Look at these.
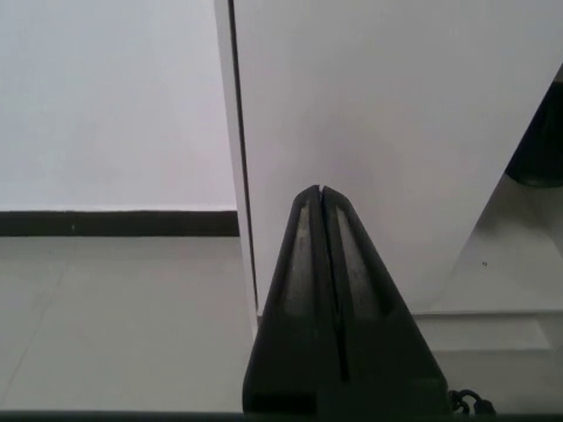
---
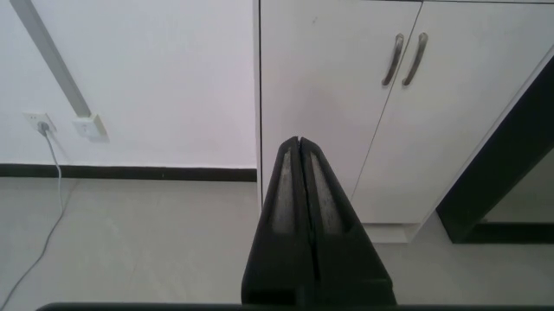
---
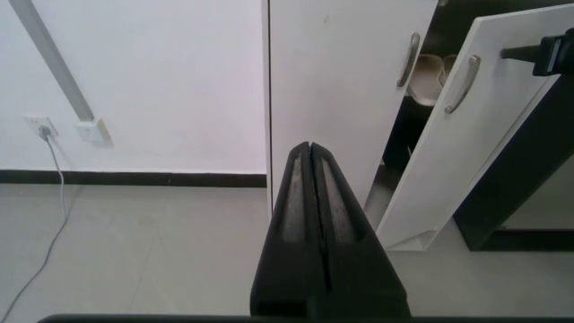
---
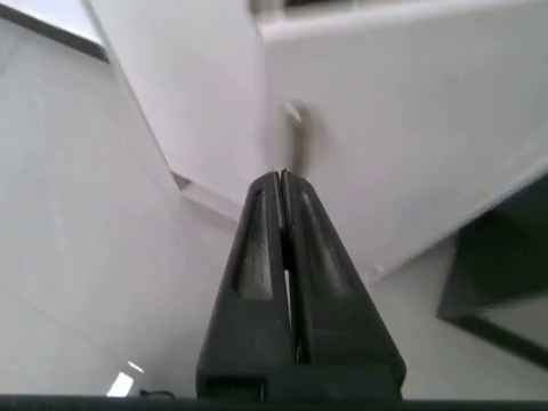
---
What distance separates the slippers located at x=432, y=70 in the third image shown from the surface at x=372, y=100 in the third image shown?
19.4 centimetres

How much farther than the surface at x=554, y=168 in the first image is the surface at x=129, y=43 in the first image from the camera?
12.4 centimetres

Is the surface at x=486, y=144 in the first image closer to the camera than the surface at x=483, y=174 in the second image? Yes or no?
yes

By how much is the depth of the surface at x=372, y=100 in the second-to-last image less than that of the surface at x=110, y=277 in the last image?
38.2 centimetres

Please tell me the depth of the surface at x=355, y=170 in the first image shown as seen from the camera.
32.9 centimetres

